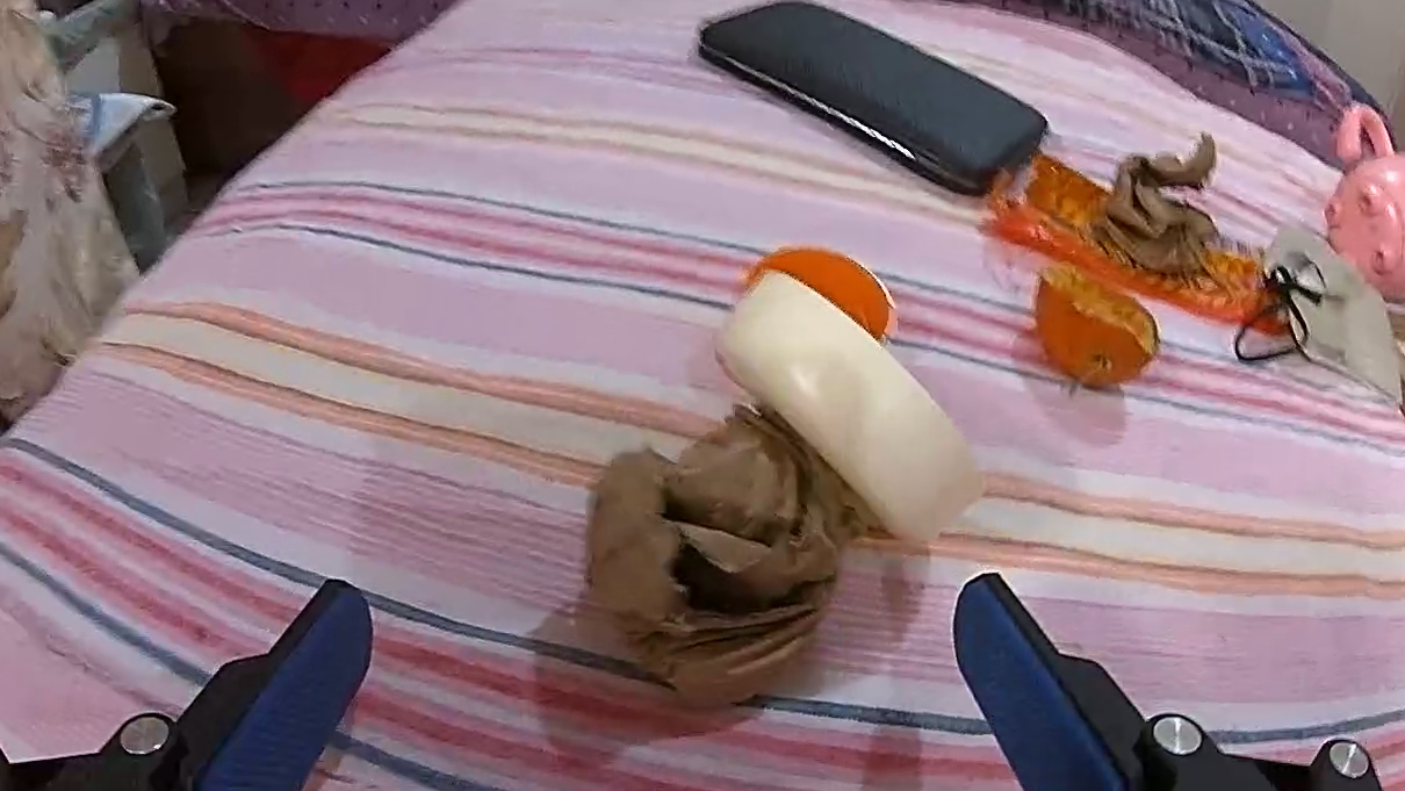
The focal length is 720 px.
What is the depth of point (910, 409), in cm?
11.2
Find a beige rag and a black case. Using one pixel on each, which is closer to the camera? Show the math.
Beige rag: at (714, 556), depth ~ 10.4 cm
Black case: at (952, 127), depth ~ 25.7 cm
Comparison: 10.4 < 25.7
Closer: beige rag
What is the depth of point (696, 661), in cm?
11.0
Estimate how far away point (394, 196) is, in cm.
22.4
